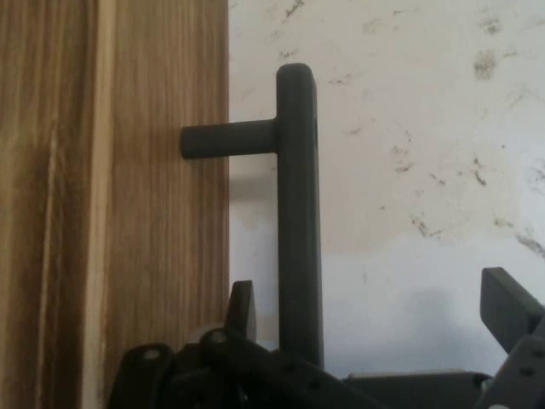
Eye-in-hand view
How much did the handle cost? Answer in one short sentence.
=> The photo can't tell us the handle's price.
Who is nearer to the camera, the surface at (404, 304) or the surface at (146, 250)?
=> surface at (146, 250)
What distance separates the handle bar at (298, 214) from the camera in mm? Number only.
=> 193
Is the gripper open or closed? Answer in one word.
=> Open
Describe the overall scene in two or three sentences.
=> A dark bar-shaped handle with a short post stands out against a brown wood-grain surface on the left and a pale, scuffed surface on the right. Black gripper parts reach in from the bottom edge, with a finger on either side of the handle.
The surface at (239, 46) — depth in mm? Number only.
=> 287
